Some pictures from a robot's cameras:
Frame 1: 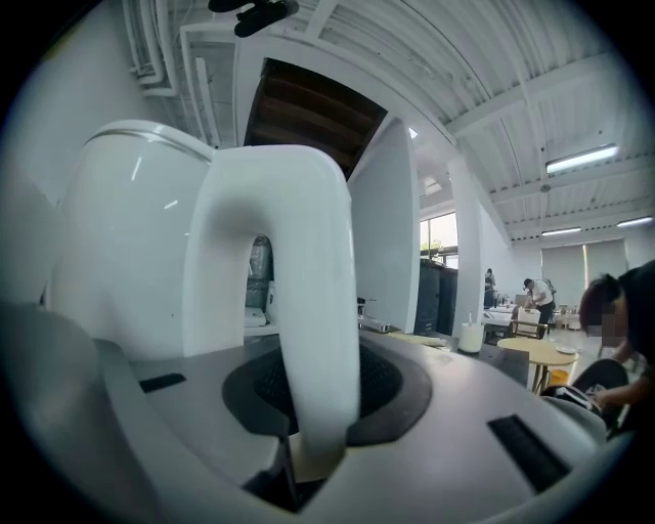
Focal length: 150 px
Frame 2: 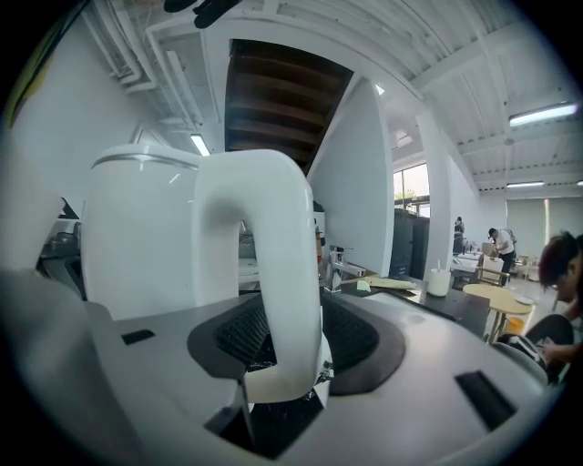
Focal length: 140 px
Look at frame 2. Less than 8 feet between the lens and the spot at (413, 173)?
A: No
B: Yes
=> A
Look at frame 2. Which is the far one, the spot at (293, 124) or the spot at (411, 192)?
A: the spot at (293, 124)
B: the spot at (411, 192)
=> B
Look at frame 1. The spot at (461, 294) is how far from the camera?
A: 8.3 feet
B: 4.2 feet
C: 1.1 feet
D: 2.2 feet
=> B
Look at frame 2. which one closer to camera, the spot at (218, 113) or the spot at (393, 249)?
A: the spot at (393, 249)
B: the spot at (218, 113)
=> A
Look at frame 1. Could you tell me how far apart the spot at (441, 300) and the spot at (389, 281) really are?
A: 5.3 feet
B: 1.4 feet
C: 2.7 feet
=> C
